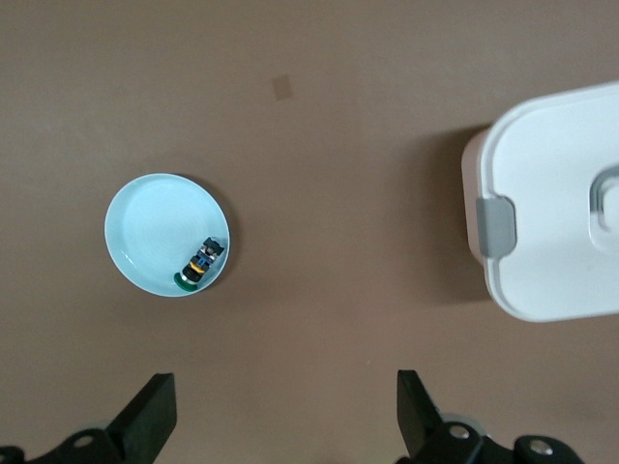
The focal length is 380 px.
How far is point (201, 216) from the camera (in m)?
0.552
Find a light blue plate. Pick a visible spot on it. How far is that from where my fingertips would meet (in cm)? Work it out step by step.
Where the fingertips would meet: at (289, 377), depth ≈ 16.4 cm
Light blue plate: at (160, 217), depth ≈ 55.6 cm
Forward = object depth - fingertip depth = 55.6 - 16.4 = 39.2 cm
Right of the fingertips ≈ -21.7 cm
Down from the fingertips ≈ -8.9 cm
Distance = √(forward² + right² + down²) = √(39.2² + (-21.7)² + (-8.9)²) = 45.7 cm
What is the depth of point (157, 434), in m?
0.131
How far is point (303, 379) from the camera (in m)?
0.615
